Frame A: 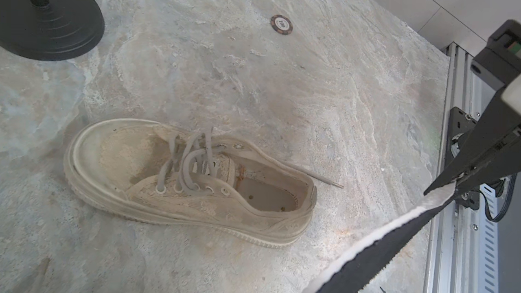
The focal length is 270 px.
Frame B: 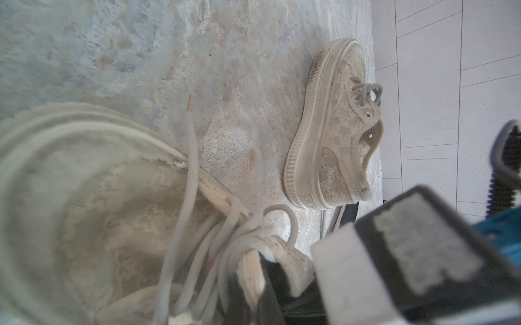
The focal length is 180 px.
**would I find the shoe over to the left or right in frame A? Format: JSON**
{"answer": "left"}

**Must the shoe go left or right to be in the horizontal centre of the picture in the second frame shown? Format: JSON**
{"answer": "left"}

